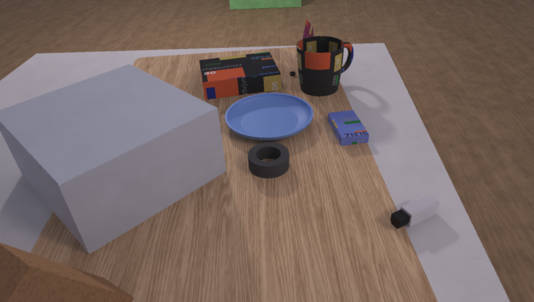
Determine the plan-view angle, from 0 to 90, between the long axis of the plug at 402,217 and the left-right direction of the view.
28°
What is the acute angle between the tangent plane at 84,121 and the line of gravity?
90°
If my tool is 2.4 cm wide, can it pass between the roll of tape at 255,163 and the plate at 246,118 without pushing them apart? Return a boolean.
false
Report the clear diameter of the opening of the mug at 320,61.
7.4 cm
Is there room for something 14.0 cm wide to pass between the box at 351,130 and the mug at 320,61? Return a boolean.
false
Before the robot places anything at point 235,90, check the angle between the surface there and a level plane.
90°
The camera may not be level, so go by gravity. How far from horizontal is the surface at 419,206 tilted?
1°
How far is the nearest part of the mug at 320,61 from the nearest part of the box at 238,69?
2.9 cm
